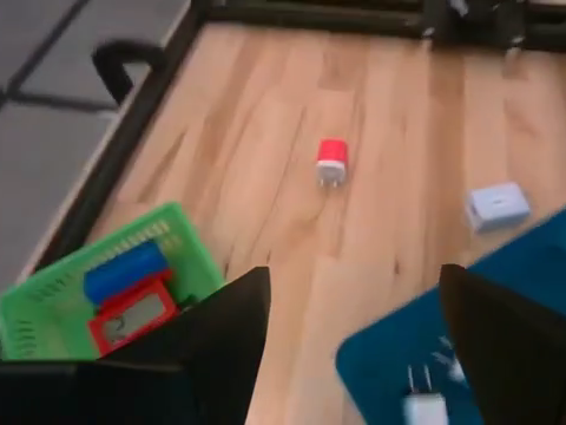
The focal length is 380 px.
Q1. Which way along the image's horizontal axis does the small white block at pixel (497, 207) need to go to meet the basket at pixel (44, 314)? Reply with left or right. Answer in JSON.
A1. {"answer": "left"}

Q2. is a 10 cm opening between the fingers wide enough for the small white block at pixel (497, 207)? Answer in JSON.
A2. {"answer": true}

